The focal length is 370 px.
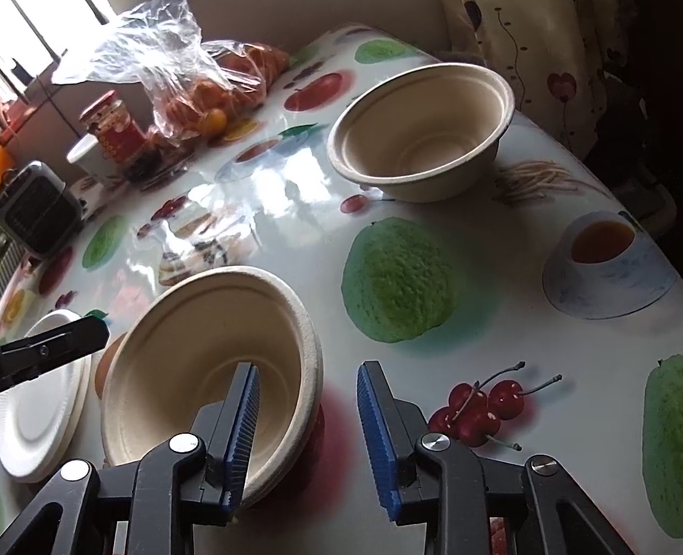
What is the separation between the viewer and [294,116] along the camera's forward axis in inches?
15.75

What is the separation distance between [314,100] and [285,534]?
1.399 ft

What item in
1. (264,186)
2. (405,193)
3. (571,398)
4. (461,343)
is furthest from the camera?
(264,186)

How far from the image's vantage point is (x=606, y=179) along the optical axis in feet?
1.742

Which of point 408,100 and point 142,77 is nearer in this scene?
point 408,100

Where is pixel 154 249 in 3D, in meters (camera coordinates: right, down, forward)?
(-0.186, -0.028, 0.333)

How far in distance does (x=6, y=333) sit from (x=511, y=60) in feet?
2.691

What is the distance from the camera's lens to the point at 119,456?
14.6 cm

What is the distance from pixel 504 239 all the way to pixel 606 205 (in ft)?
0.255

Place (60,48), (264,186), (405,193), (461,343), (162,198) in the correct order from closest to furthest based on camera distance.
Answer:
(461,343)
(405,193)
(264,186)
(162,198)
(60,48)

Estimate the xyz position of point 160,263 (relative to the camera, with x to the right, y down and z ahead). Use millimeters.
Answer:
(-169, -13, 315)

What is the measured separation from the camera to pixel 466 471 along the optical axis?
6.8 centimetres

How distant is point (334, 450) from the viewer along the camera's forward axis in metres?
0.169

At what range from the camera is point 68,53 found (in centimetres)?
37.2

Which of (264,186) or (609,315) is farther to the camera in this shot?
(264,186)

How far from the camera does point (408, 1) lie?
0.555 metres

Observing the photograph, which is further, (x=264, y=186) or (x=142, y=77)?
(x=142, y=77)

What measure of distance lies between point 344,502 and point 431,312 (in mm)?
108

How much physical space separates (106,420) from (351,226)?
202 millimetres

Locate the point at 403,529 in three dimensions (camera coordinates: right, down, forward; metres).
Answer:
(0.031, 0.112, 0.135)

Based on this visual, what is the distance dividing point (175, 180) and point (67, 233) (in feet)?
0.760

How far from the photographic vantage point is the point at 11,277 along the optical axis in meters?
0.521

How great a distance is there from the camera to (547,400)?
0.144 m
